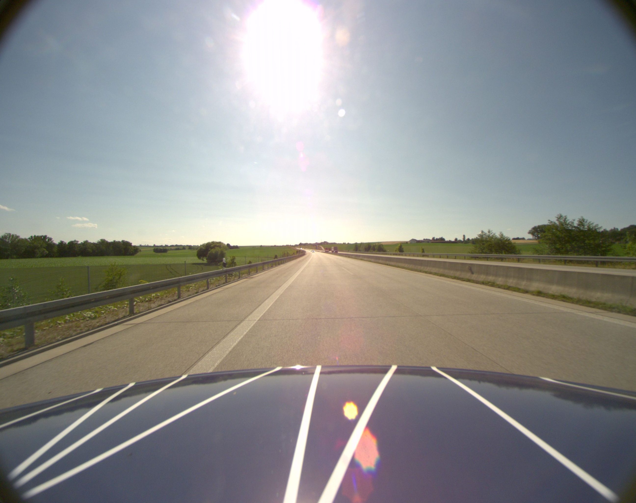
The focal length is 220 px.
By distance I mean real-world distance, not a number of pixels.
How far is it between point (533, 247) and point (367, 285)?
26252 mm

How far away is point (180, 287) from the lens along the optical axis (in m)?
7.81

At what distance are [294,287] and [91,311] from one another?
6685 millimetres

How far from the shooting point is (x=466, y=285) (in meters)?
9.77

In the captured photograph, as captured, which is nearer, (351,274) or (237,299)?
(237,299)

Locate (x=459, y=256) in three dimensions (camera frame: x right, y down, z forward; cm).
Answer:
(1940, 31, 3093)

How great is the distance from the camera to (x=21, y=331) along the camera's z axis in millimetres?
3636

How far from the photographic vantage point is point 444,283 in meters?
10.2

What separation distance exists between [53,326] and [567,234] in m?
34.8

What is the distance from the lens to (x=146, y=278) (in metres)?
56.3

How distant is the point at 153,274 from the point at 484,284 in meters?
77.8

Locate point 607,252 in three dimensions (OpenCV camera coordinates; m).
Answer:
(25.07, -0.12, 19.40)

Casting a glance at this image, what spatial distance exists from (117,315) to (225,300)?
2.89 m

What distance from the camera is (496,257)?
24411 mm

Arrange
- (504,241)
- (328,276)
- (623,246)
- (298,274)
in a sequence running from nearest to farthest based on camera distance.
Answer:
(328,276) → (298,274) → (623,246) → (504,241)

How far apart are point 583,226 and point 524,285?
24.3 m

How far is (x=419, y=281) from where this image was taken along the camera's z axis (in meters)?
10.9

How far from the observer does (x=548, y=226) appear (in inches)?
951

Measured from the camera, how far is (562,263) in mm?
18690

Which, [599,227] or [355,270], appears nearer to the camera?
[355,270]

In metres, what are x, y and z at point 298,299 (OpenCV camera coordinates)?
(-0.74, 1.58, 7.86)

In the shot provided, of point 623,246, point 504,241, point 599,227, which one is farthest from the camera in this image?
point 504,241
